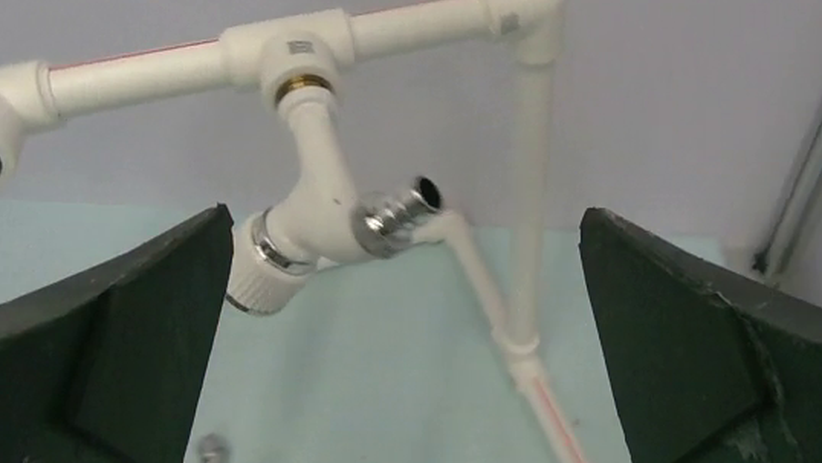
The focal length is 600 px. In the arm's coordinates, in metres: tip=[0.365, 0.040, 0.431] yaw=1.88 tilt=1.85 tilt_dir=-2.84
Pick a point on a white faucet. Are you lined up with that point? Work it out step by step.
White faucet: at (313, 173)
Going straight down, the gripper lands: below the picture
Error right in the picture: about -0.040 m
Error up in the picture: about 0.081 m
Picture right, in the arm's axes = (cos(yaw), sin(yaw)) = (cos(1.88), sin(1.88)) = (-0.304, 0.953)
Picture up, in the arm's axes = (-sin(yaw), cos(yaw)) = (-0.953, -0.304)
Move = error right * picture right + error up * picture up = -0.040 * (-0.304, 0.953) + 0.081 * (-0.953, -0.304) = (-0.065, -0.063) m
Target = tip + move = (0.365, 0.040) + (-0.065, -0.063) = (0.300, -0.023) m
Distance to move = sqrt((-0.065)^2 + (-0.063)^2) = 0.091 m
Lined up (within 0.02 m)? 0.091 >= 0.02, so no
